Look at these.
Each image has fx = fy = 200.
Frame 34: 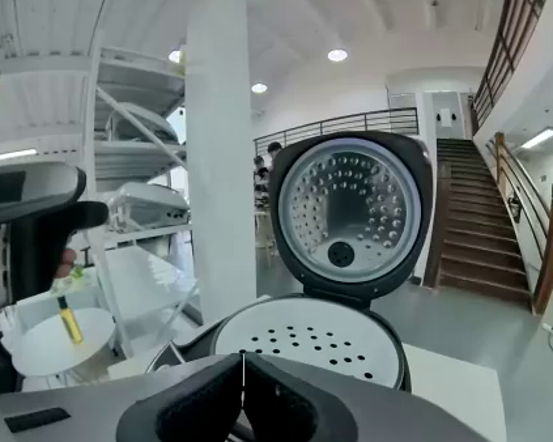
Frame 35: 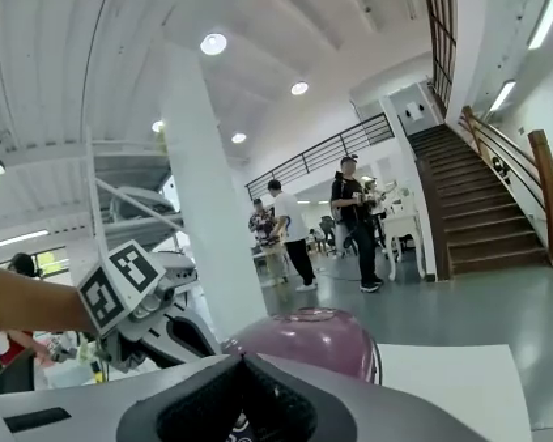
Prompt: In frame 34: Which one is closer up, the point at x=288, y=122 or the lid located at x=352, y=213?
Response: The lid located at x=352, y=213.

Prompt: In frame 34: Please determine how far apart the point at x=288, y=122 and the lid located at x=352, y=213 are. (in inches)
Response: 304.3in.

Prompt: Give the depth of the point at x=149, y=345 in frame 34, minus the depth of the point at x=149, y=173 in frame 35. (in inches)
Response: -14.3in.

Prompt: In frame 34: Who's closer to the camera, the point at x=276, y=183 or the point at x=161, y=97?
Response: The point at x=276, y=183.

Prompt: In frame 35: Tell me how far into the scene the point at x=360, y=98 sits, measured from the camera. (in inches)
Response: 244.5in.

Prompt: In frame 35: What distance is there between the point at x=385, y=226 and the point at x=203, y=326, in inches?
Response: 103.7in.

